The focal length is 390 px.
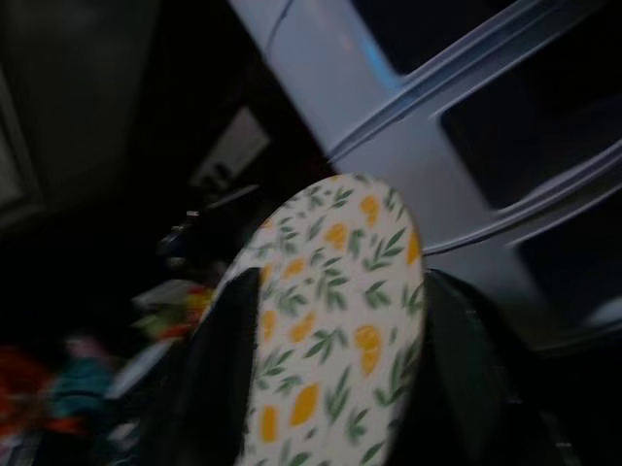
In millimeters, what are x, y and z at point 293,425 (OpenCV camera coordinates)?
(-7, 81, 158)

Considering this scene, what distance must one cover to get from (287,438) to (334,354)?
0.130 feet

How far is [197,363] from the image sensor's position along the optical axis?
74 mm

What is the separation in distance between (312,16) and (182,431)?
29.0 cm

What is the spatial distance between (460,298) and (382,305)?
0.056 meters

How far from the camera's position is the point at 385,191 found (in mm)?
172

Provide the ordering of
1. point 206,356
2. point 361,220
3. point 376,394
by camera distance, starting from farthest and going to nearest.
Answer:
point 361,220 > point 376,394 > point 206,356

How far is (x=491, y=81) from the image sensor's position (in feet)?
0.804

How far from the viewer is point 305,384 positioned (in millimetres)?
162

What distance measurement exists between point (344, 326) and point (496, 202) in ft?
0.547

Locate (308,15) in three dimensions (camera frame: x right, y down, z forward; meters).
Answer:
(-0.002, -0.154, 0.287)

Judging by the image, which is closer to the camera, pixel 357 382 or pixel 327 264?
pixel 357 382

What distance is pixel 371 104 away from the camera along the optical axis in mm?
280

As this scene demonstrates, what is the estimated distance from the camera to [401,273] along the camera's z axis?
14.0 centimetres

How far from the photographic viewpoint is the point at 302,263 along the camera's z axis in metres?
0.206

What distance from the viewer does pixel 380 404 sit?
0.121 meters

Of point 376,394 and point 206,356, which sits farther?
point 376,394

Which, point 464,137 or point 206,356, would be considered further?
point 464,137

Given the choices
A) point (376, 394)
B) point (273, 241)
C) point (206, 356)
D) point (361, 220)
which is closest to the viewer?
point (206, 356)

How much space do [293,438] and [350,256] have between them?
77mm

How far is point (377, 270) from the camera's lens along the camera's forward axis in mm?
154

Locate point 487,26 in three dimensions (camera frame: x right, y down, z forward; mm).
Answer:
(106, -120, 236)
